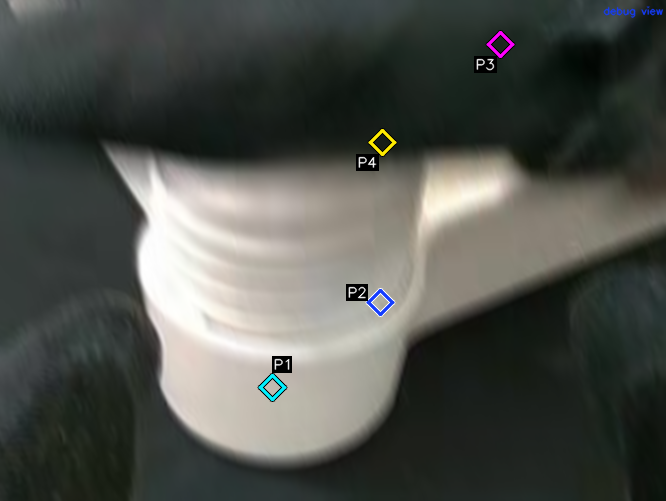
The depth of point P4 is 10.4 centimeters.
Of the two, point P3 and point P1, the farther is point P1.
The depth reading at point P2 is 18.2 centimeters.
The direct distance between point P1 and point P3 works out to 10.6 centimeters.
